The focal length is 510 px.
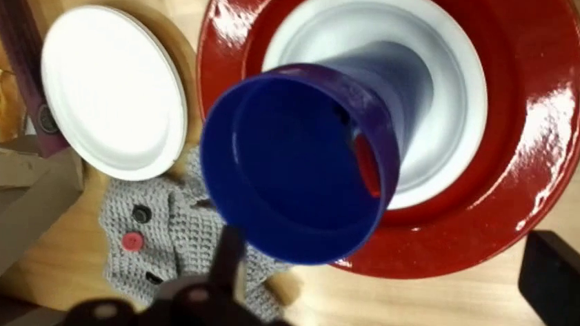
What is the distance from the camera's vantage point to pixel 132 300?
524mm

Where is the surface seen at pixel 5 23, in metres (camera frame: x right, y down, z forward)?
(-0.250, -0.122, 0.454)

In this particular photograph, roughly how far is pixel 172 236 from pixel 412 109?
0.902 ft

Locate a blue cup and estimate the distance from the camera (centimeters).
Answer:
(303,166), 27.2 centimeters

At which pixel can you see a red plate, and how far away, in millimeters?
(542,107), 284 millimeters

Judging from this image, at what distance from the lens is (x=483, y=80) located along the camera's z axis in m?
0.296

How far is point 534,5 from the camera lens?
269mm

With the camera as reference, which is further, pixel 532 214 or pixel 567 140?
pixel 532 214

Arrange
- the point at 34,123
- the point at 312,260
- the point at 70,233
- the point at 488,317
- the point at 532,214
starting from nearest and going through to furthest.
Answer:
the point at 312,260 < the point at 532,214 < the point at 488,317 < the point at 34,123 < the point at 70,233

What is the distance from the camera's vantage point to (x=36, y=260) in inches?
25.41

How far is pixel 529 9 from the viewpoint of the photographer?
0.271 meters

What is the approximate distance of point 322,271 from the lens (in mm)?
430

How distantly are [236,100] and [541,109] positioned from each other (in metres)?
0.175

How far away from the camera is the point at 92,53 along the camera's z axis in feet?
1.446

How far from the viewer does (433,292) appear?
1.267 ft

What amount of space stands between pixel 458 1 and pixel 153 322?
254mm

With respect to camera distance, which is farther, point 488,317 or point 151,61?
point 151,61

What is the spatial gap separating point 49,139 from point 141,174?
0.101 metres

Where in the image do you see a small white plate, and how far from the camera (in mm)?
(454,128), 320 mm

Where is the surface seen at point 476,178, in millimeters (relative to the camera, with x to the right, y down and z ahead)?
(119, 10, 322)
